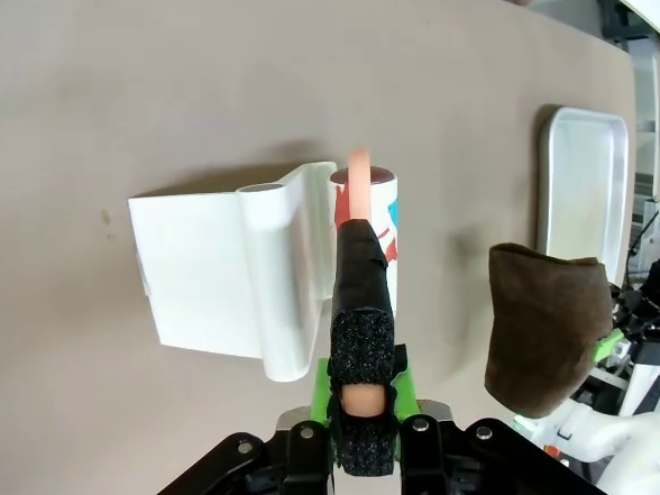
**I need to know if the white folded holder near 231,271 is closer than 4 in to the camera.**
No.

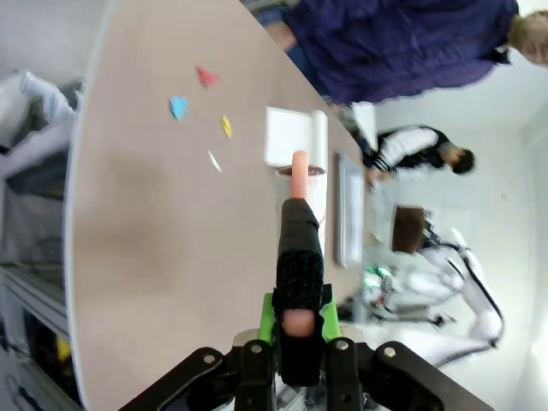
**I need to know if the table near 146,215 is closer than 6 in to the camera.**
No.

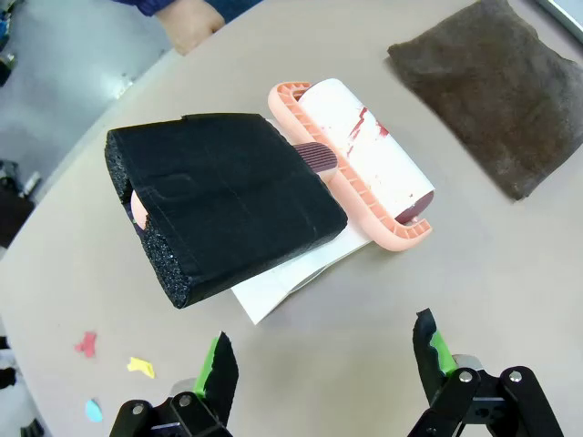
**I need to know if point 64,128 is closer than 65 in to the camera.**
Yes.

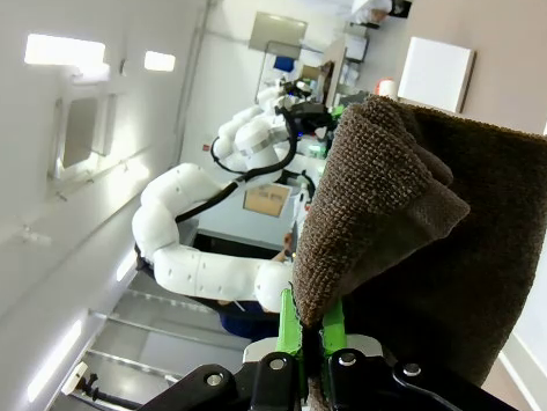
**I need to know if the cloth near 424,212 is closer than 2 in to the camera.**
No.

